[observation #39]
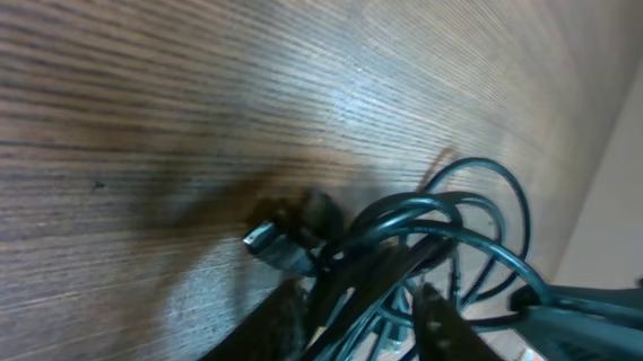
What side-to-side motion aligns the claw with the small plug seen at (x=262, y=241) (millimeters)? 35 mm left
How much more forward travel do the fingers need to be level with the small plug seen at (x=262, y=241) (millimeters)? 37 mm
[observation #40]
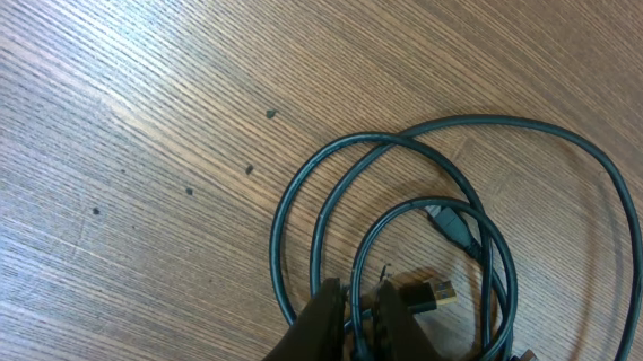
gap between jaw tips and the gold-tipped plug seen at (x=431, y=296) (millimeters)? 125 mm
